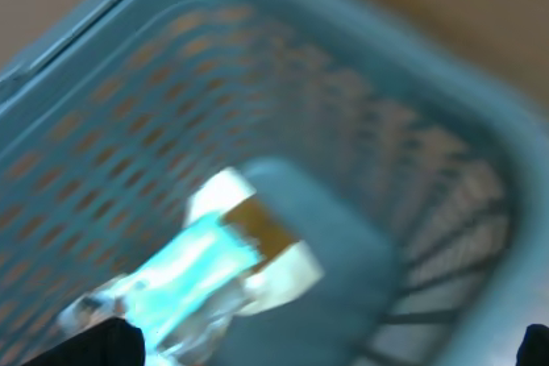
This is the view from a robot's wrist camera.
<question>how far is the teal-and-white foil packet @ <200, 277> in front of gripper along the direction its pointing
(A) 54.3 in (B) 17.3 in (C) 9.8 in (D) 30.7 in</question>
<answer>(C) 9.8 in</answer>
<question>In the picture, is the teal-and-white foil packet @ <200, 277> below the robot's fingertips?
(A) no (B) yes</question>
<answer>(A) no</answer>
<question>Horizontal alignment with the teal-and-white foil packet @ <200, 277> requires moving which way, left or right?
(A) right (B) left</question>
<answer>(B) left</answer>
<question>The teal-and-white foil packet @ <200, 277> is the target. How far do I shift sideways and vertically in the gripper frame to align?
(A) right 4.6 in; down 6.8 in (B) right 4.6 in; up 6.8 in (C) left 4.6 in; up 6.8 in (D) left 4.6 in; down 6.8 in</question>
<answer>(D) left 4.6 in; down 6.8 in</answer>
